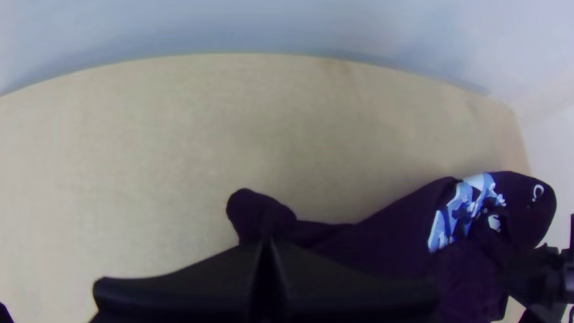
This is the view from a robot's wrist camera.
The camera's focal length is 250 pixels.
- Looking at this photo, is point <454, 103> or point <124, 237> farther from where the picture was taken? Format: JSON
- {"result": "point <454, 103>"}
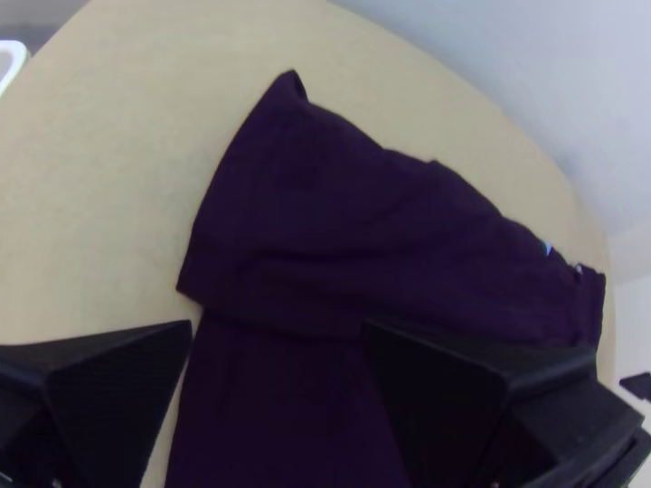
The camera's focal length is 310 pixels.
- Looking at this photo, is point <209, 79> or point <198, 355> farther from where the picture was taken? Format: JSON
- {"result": "point <209, 79>"}
